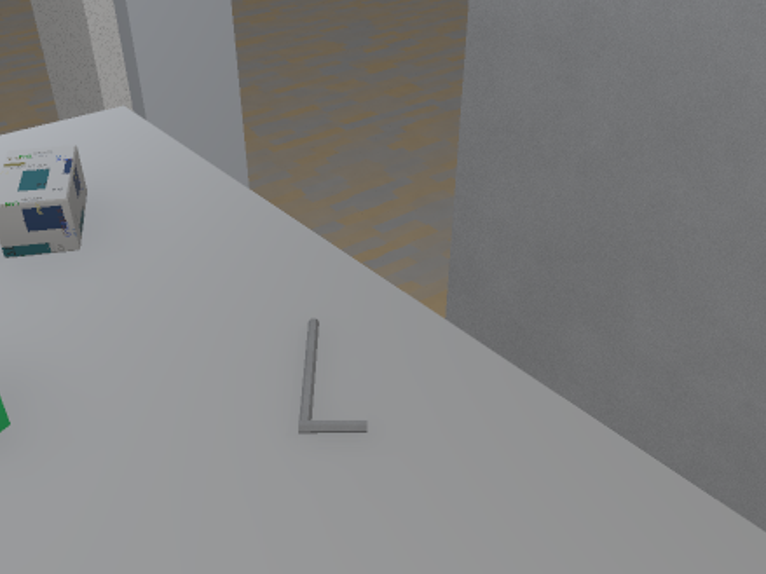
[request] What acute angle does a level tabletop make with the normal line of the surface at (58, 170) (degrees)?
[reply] 90
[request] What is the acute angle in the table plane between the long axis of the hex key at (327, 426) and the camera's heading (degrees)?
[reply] 2
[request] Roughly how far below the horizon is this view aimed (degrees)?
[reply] 33
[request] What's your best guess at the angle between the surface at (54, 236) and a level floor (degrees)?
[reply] 90
